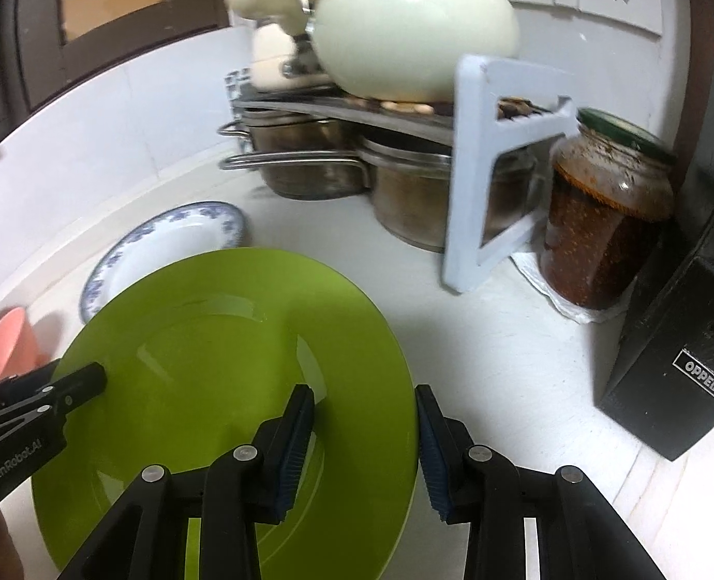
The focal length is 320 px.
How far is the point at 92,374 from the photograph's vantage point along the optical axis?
131 millimetres

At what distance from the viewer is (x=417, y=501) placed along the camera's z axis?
5.18 inches

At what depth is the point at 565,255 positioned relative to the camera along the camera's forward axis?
199 millimetres

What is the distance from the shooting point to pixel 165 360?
14.8cm

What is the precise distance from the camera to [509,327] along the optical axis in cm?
20.6

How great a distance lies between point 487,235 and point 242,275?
0.192 metres

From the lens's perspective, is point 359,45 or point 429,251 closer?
point 359,45

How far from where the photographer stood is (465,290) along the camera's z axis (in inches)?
8.60

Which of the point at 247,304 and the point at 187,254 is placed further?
the point at 187,254

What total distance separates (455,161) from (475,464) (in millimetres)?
143

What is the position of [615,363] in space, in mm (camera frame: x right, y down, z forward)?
(186, 50, 169)

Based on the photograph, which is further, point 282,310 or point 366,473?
point 282,310

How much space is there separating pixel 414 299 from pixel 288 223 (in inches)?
6.60

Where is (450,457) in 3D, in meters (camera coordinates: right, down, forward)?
(0.024, 0.043, 0.072)

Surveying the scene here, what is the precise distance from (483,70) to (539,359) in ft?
0.578

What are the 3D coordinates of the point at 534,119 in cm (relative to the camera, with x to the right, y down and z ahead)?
(12.1, -11.9, 17.2)

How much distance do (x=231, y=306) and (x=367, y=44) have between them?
17.4 centimetres

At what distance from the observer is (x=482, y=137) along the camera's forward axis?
14.0 centimetres

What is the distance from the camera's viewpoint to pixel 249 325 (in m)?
0.154

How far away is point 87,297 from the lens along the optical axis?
260 mm

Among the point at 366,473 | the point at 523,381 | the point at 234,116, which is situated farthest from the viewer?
the point at 234,116

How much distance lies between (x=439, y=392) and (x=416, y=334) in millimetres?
46

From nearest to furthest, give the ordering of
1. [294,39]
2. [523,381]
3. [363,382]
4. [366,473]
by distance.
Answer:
[366,473] < [363,382] < [523,381] < [294,39]
